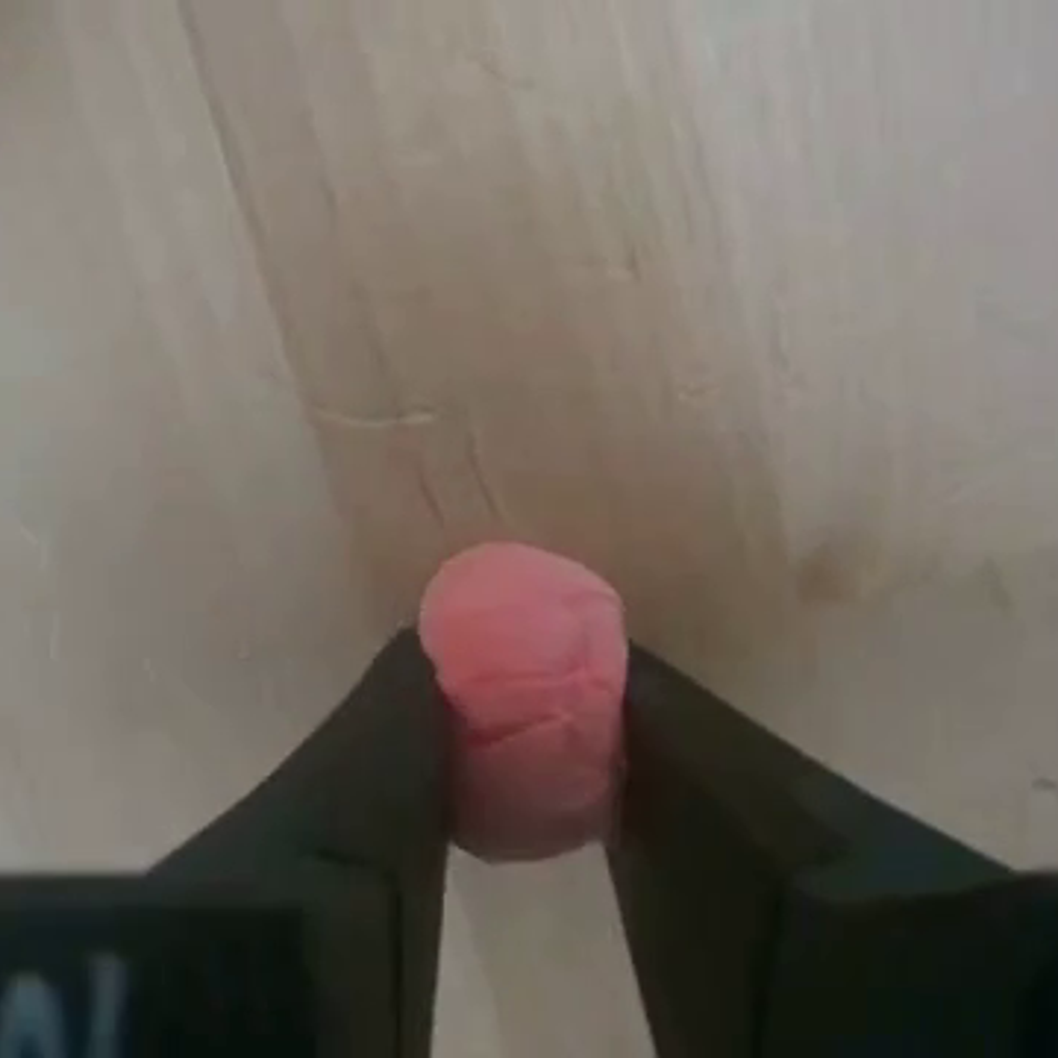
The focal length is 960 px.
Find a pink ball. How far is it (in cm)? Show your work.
Location: (518, 615)
Opposite edges: (508, 544), (556, 855)
Apparent span = sqrt((556 - 508)^2 + (855 - 544)^2) = 315 px
Physical span ≈ 3.0 cm
Distance from the camera = focal length * physical span / apparent span = 960 * 3.0 / 315 = 9.1 cm
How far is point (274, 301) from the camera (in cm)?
9.2
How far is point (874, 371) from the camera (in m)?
0.092
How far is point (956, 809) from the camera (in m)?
0.102
